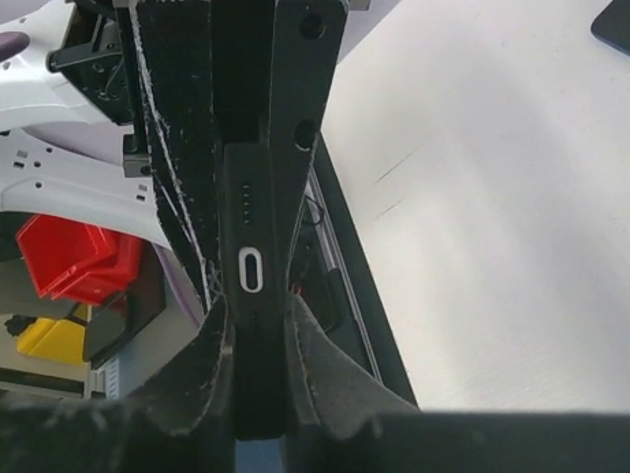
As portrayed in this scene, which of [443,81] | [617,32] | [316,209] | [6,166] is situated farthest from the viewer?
[316,209]

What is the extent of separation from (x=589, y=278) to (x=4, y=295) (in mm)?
2049

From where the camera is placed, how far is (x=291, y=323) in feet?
0.380

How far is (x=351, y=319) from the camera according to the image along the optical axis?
1.770ft

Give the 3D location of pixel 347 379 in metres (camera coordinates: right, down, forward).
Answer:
(0.005, 0.023, 0.087)

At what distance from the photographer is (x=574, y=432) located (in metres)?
0.034

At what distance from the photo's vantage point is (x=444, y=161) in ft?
1.724

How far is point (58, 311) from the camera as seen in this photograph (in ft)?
6.965

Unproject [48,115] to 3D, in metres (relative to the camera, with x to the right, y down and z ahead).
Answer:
(-0.161, -0.073, 0.310)

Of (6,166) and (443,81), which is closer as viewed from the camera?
(6,166)

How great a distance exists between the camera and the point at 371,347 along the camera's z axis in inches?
20.19

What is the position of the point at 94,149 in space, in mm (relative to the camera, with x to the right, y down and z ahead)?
(-198, -78, 464)

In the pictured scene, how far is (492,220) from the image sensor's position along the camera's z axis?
18.45 inches

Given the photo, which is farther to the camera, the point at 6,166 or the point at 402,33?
the point at 402,33

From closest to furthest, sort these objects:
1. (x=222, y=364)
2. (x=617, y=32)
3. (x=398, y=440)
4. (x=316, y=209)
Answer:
1. (x=398, y=440)
2. (x=222, y=364)
3. (x=617, y=32)
4. (x=316, y=209)

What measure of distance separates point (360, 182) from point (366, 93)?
11.8cm

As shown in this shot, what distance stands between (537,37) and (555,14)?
24mm

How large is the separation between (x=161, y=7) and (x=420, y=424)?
13.2 centimetres

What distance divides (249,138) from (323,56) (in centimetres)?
3.2

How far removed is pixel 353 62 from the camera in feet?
2.234

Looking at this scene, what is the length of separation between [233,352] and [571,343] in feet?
1.165

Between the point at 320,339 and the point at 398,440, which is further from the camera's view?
the point at 320,339

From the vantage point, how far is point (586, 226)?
0.412 metres
